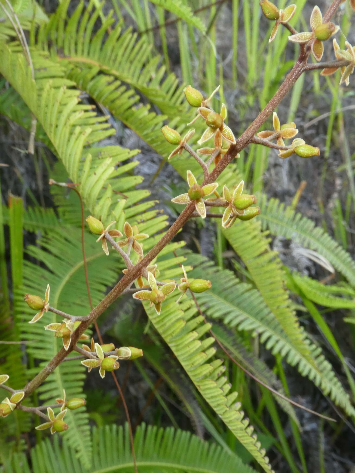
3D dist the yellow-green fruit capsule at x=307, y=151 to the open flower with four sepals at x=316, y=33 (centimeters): 4.3
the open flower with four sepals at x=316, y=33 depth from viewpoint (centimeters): 19.7
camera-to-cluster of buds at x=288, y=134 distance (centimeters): 20.9
